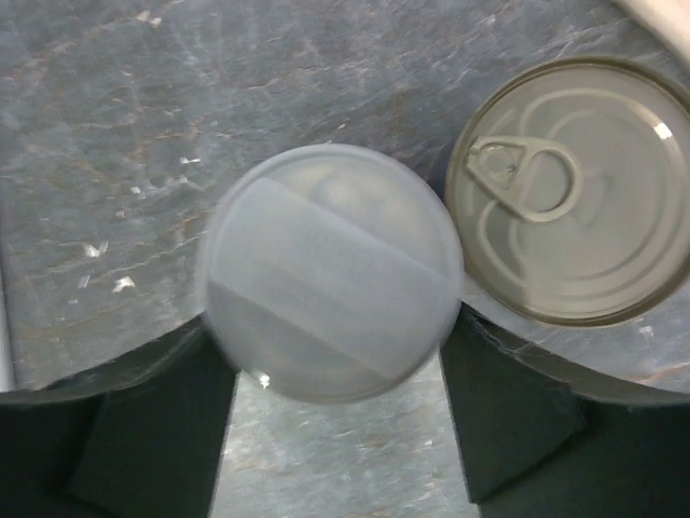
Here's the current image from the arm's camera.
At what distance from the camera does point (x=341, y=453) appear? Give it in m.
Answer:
0.233
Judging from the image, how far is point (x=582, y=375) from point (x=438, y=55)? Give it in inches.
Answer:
7.4
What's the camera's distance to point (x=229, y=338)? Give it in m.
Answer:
0.109
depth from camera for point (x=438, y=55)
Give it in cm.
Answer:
21.7
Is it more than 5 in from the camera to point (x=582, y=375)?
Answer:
no
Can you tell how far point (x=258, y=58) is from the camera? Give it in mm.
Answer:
221
